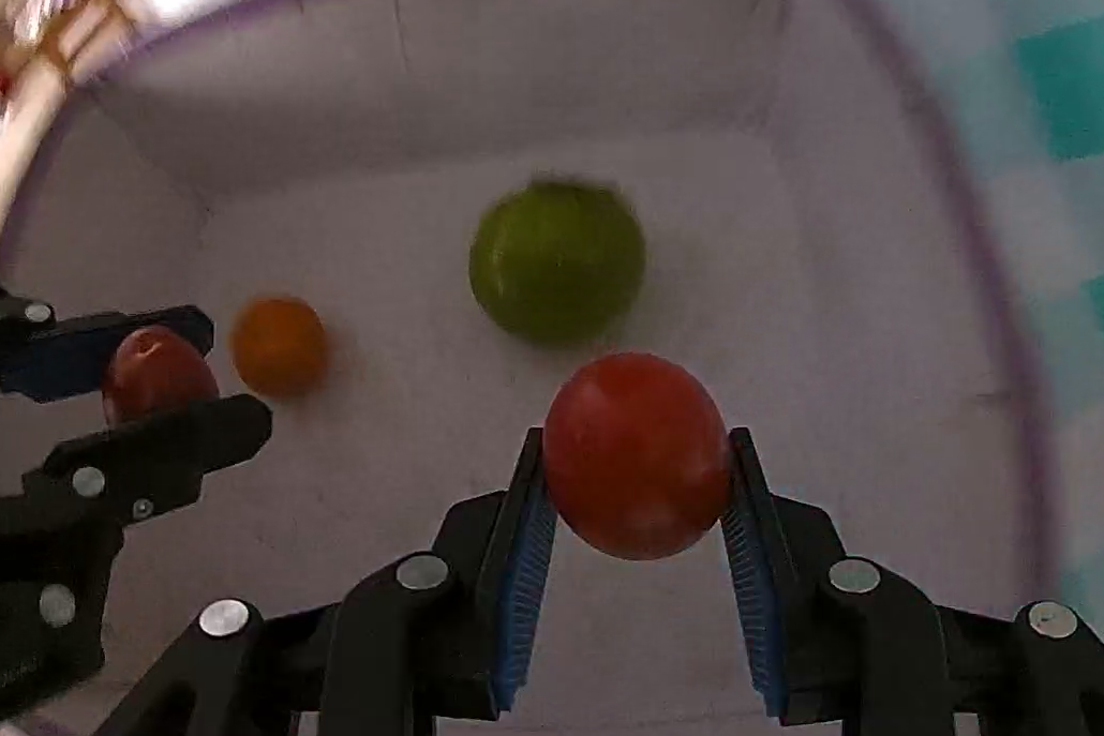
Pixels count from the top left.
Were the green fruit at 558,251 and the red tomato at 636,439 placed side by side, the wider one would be the green fruit.
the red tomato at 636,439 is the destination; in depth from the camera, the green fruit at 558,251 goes closer
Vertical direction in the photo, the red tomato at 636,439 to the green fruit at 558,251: up.
